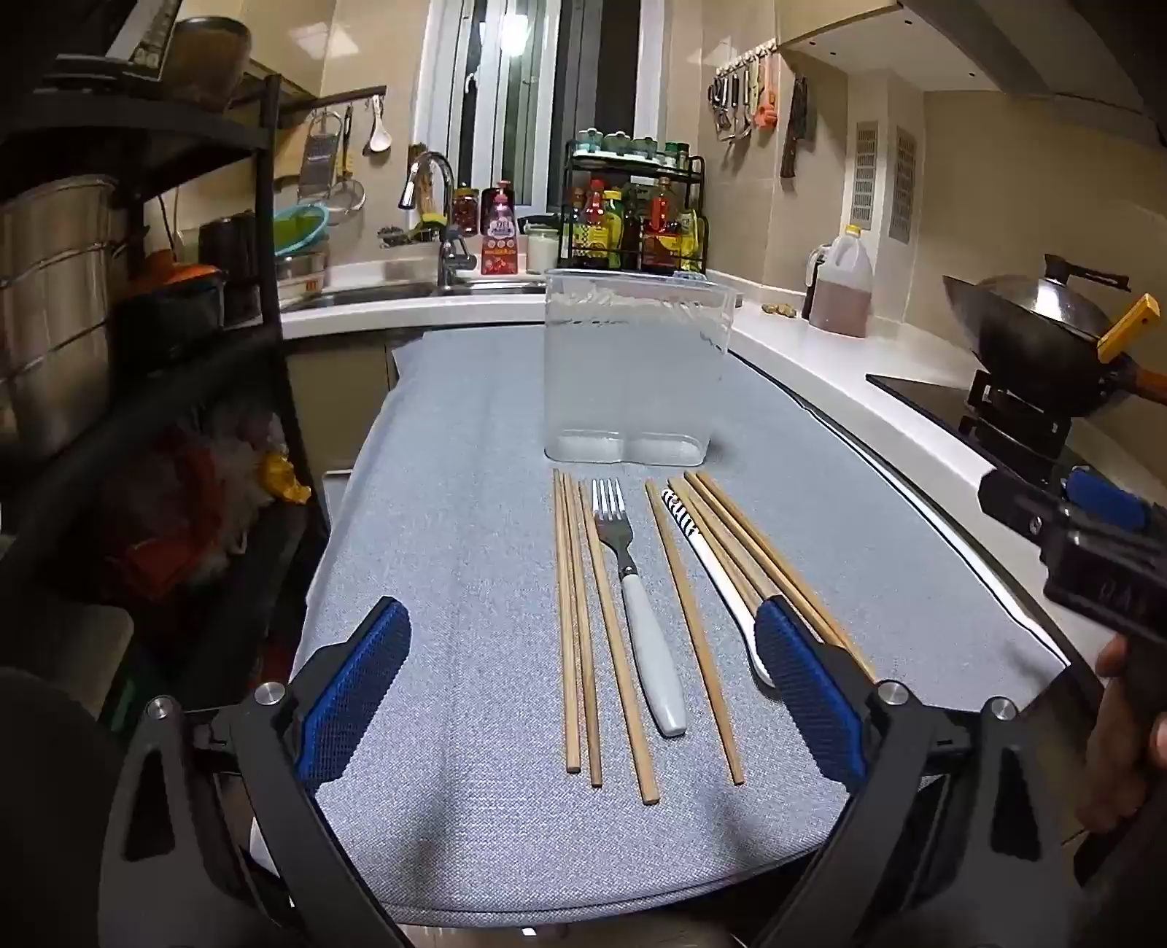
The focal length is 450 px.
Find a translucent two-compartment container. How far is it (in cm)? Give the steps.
Location: (634, 347)
Edge pixels: (544, 364), (721, 371)
Apparent size = √((721 - 544)² + (371 - 364)²) = 177 px
True size ≈ 14.5 cm
Depth = focal length × true size / apparent size = 450 × 14.5 / 177 = 36.9 cm
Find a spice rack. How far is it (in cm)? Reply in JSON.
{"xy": [686, 182], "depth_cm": 112.2}
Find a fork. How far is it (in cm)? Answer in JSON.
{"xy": [654, 663], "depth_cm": 19.9}
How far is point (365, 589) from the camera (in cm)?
23.4
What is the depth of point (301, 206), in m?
0.945
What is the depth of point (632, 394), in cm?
35.7
